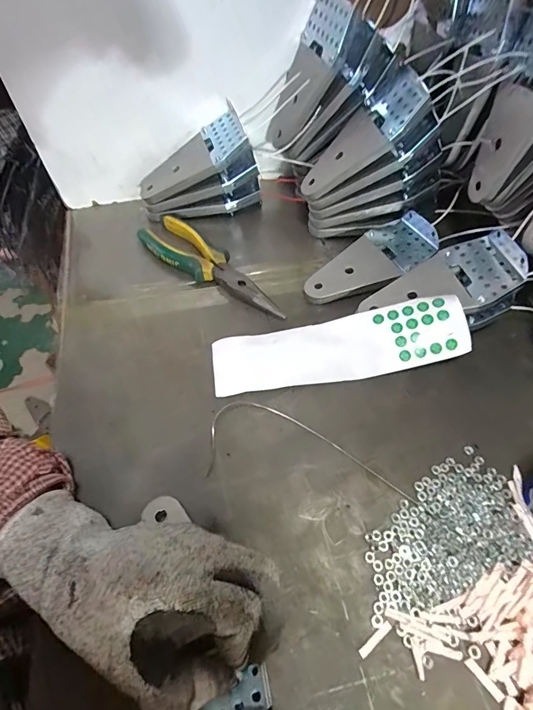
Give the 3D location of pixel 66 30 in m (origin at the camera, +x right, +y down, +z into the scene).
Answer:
(-0.222, -0.359, 0.436)

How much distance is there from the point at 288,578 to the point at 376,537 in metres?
0.069

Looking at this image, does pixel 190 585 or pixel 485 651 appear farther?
pixel 485 651

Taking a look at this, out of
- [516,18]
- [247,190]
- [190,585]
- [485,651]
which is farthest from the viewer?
[247,190]

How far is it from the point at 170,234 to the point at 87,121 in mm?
186

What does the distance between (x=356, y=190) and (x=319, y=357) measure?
185 millimetres

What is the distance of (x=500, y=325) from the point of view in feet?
1.265

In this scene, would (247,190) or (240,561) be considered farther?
(247,190)

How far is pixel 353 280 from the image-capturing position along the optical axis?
40.0 cm

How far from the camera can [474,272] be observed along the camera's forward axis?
35.4cm

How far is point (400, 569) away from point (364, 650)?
5.4 cm

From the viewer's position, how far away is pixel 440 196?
1.418 ft

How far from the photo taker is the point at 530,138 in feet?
1.037

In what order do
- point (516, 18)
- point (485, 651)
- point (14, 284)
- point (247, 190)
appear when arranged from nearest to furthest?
point (485, 651)
point (516, 18)
point (247, 190)
point (14, 284)

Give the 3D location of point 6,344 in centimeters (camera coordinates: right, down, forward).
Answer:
(-87.9, -3.4, 133.4)

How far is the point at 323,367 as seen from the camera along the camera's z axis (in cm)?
34.9

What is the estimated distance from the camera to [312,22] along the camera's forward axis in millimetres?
384

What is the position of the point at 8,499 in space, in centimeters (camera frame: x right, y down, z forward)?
(-15.5, 8.7, 23.7)

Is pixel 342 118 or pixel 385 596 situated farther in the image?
pixel 342 118

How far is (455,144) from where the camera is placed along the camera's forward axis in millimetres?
384

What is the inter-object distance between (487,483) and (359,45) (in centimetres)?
39.8

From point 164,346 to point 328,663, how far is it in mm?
275

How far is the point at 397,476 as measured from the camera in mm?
307
